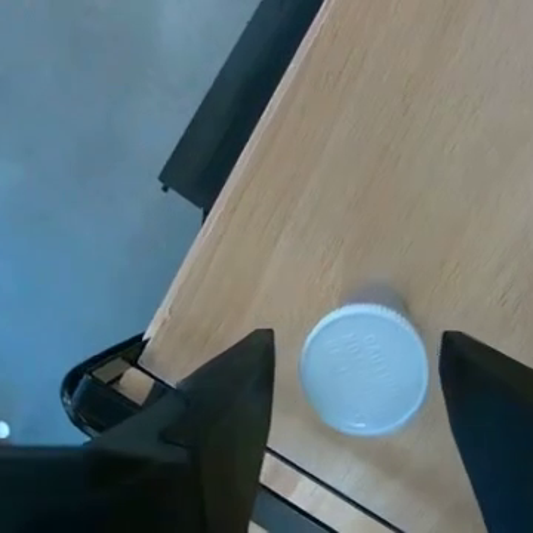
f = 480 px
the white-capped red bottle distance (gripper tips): 0.016 metres.
